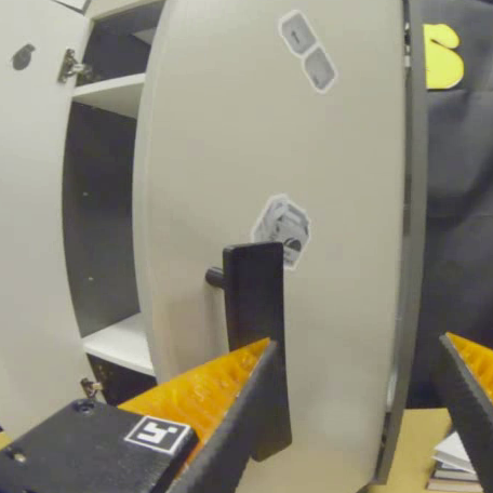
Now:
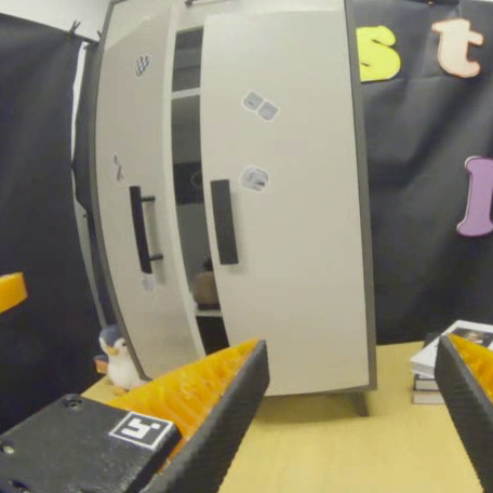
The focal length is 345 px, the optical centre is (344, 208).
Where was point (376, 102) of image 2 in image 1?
[433, 116]
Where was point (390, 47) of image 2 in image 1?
[452, 50]
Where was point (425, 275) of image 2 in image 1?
[466, 333]
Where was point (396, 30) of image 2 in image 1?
[459, 31]
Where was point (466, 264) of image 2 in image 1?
out of view
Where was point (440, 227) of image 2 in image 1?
out of view
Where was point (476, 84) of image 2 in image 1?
out of view
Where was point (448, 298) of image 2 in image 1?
hidden
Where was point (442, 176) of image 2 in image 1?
out of view
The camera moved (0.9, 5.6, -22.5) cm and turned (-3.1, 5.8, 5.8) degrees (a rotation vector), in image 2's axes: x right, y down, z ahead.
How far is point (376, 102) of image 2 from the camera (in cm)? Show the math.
In image 1: (433, 116)
Lens distortion: too large to triangulate
Estimated depth ≈ 111.9 cm
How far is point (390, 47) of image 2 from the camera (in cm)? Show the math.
In image 1: (452, 50)
Lens distortion: too large to triangulate
Estimated depth ≈ 112.4 cm
